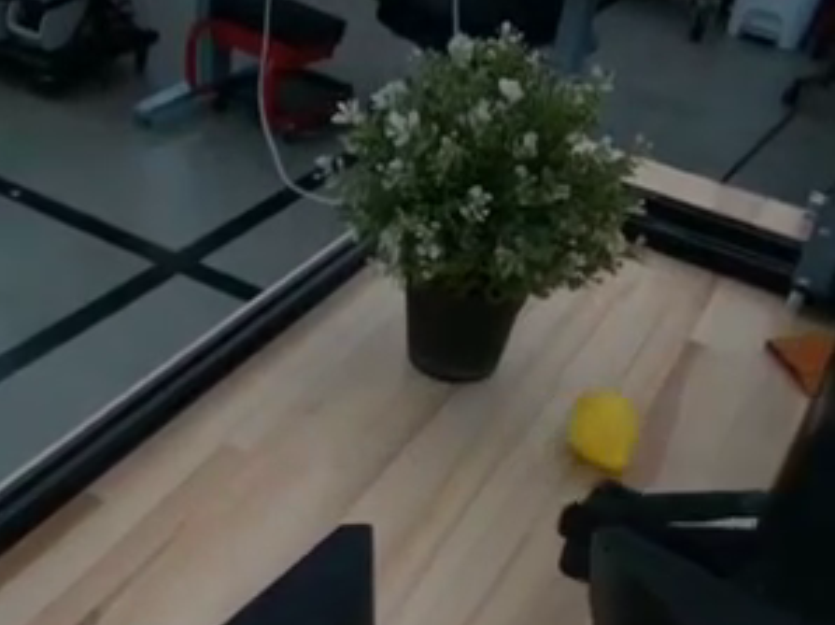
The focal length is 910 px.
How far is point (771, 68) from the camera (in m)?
4.153
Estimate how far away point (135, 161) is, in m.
2.762
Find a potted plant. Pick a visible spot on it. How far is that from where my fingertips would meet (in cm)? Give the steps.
Where the fingertips would meet: at (488, 576), depth ≈ 11.0 cm
Potted plant: at (488, 197), depth ≈ 48.9 cm
Forward = object depth − fingertip depth = 48.9 − 11.0 = 37.9 cm
Right of the fingertips ≈ 3.5 cm
Down from the fingertips ≈ -13.7 cm
Straight-line distance = √(forward² + right² + down²) = √(37.9² + 3.5² + (-13.7)²) = 40.5 cm
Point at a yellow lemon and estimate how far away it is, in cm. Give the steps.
Location: (606, 424)
Edges: (592, 462), (615, 393)
Size in the image = √((615 − 592)² + (462 − 393)²) = 73 px
True size ≈ 4.7 cm
Distance from the camera = focal length × true size / size in the image = 910 × 4.7 / 73 = 58.6 cm
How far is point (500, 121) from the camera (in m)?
0.492
